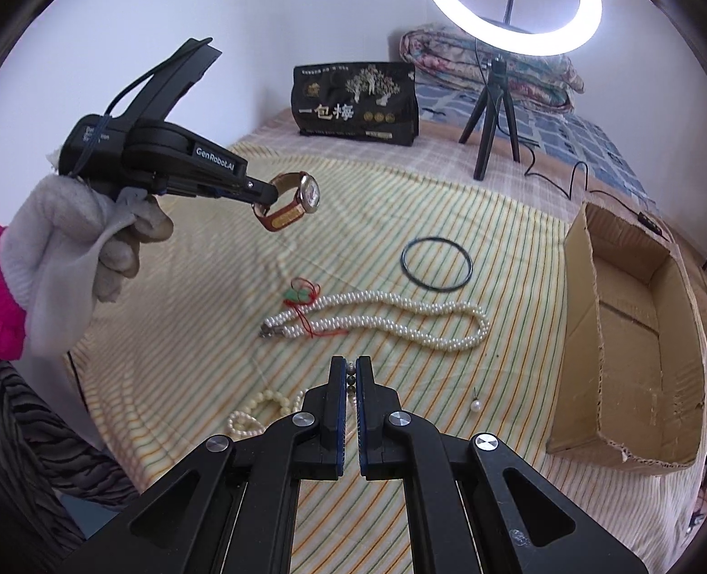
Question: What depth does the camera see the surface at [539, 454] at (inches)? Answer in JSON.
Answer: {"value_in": 5.5}

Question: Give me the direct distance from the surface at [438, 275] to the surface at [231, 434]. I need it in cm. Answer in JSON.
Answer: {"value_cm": 21.9}

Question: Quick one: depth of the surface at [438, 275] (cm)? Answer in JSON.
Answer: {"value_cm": 24.7}

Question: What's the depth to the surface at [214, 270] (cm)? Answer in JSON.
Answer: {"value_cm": 27.3}

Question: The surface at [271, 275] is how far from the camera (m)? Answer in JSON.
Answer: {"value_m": 0.261}

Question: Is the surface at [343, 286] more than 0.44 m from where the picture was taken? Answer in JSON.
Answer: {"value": false}

